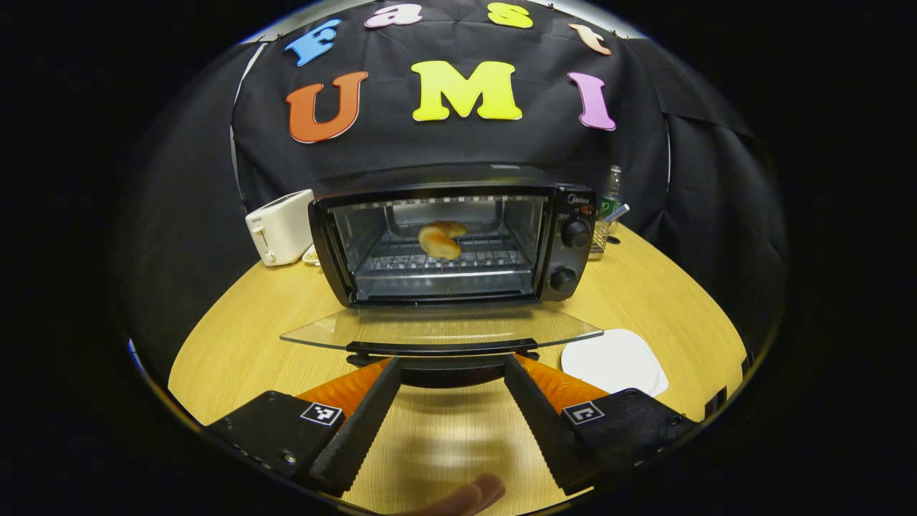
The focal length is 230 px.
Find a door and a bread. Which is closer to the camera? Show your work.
Door: at (441, 331), depth ~ 28.8 cm
Bread: at (439, 239), depth ~ 32.2 cm
Compare the depths: 28.8 < 32.2
Closer to the camera: door
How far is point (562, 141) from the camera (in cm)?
59.6
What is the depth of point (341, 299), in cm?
30.0
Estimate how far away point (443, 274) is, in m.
0.31
